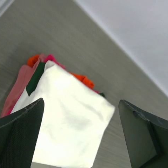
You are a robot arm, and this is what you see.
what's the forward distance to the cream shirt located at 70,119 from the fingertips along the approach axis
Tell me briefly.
0.076m forward.

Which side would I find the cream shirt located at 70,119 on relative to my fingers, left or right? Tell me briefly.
Left.

